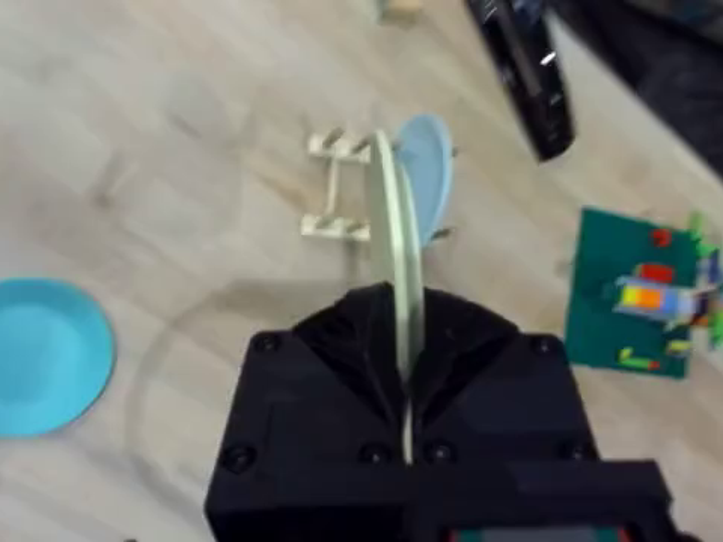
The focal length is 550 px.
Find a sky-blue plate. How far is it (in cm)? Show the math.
Position in the image: (21, 351)
Endpoints: (21, 279), (21, 435)
Span in pixels = 435 - 279 = 156 px
True span ≈ 11.3 cm
Depth = focal length × true span / span in pixels = 550 × 11.3 / 156 = 39.8 cm
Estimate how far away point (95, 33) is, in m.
0.42
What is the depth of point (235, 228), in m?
0.46
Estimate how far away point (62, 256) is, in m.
0.41
